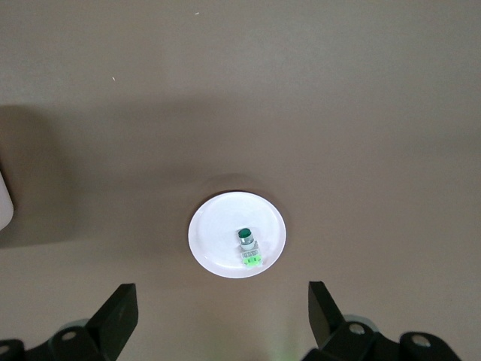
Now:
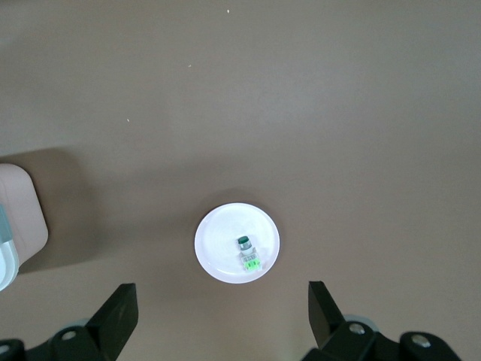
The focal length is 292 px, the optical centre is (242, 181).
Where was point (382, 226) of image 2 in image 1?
[401, 228]
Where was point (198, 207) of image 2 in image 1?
[195, 191]
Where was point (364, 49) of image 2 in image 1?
[421, 13]
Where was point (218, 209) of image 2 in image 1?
[218, 197]
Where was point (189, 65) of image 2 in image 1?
[196, 13]
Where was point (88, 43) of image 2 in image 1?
out of view
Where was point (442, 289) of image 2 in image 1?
[450, 295]
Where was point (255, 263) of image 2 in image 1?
[255, 259]
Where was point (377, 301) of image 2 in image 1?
[380, 303]
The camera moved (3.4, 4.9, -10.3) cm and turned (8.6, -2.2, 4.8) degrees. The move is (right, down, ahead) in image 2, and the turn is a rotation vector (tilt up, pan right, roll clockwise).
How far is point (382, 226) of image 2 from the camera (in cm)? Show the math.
Same point in image 1: (401, 228)
Lens distortion: small
Without the rotation = (401, 228) rotated by (-8.6, 2.2, -4.8) degrees = (427, 261)
Shift in x = 427 − 382 = 45 px
Pixels from centre = 427 − 242 = 185 px
Depth = (focal length × move right − pixels from centre × move ahead) ÷ shift = (292 × 3.4 − 185 × (-10.3)) ÷ 45 = (992.8 − (-1905.5)) ÷ 45 = 2898.3 ÷ 45 = 64.4 cm
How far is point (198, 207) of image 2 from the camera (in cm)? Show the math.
Same point in image 1: (195, 191)
Lens distortion: small
Without the rotation = (195, 191) rotated by (-8.6, 2.2, -4.8) degrees = (209, 239)
Shift in y = 239 − 207 = 32 px
Pixels from centre = 239 − 181 = 58 px
Depth = (focal length × move down − pixels from centre × move ahead) ÷ shift = (292 × 4.9 − 58 × (-10.3)) ÷ 32 = (1430.8 − (-597.4)) ÷ 32 = 2028.2 ÷ 32 = 63.4 cm
